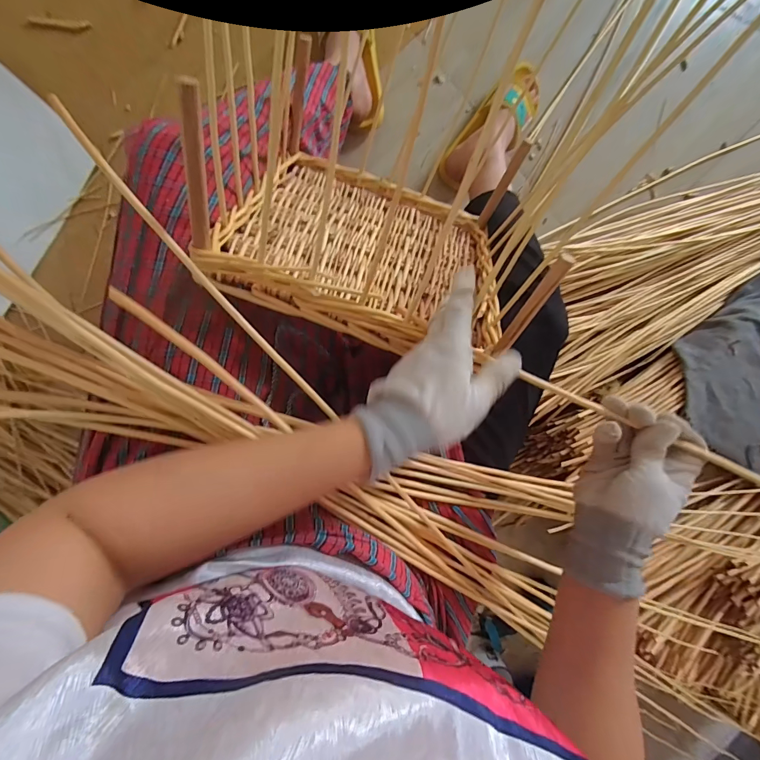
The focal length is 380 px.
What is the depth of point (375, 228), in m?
0.365
